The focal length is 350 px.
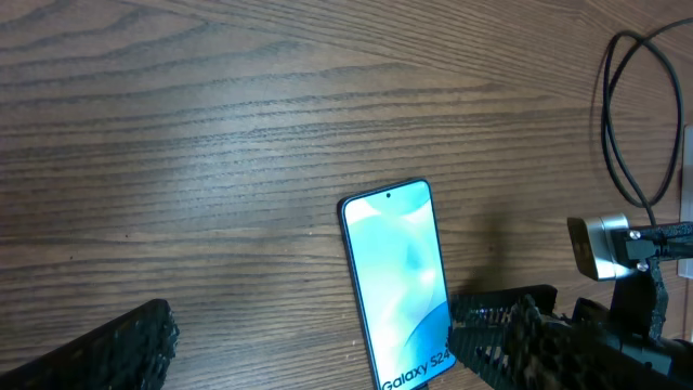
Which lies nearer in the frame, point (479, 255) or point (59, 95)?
point (59, 95)

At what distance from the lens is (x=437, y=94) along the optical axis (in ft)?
0.909

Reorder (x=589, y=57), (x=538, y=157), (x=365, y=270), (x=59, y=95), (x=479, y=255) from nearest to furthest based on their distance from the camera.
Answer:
(x=59, y=95), (x=365, y=270), (x=479, y=255), (x=538, y=157), (x=589, y=57)

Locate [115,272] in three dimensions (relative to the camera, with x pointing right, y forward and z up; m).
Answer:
(-0.124, 0.186, -0.040)

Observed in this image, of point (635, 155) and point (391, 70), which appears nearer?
point (391, 70)

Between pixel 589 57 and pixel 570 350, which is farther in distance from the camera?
pixel 589 57

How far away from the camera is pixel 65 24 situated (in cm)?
17.3

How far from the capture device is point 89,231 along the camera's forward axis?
0.180 metres

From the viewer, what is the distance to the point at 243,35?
0.210 m

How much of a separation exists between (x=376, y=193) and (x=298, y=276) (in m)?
0.078

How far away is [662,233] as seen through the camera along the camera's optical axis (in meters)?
0.203

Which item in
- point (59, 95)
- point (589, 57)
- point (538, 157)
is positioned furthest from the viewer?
point (589, 57)

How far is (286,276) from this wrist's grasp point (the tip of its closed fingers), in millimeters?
139

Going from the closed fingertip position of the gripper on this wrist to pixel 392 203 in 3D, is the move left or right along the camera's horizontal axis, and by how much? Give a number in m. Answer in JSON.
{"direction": "right", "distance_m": 0.033}

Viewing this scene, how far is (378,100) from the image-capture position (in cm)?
25.3

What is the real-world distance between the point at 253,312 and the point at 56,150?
0.137 meters

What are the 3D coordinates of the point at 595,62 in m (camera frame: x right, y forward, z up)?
(0.263, 0.369, 0.143)

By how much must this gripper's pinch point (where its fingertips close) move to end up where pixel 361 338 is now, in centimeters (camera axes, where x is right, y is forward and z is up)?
(1.1, 16.1, -7.0)

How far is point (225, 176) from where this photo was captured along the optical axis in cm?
20.9

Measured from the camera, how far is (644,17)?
40.8 cm

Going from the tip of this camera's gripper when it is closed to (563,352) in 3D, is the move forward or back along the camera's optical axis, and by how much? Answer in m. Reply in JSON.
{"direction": "back", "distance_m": 0.020}

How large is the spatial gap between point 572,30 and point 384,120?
24.7cm

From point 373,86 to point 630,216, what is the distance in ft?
1.219

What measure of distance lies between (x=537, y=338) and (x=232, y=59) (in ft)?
0.669

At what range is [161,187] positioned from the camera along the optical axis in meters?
0.194

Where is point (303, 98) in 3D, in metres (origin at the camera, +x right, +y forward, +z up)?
(-0.028, 0.228, 0.064)

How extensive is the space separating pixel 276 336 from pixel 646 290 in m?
0.225
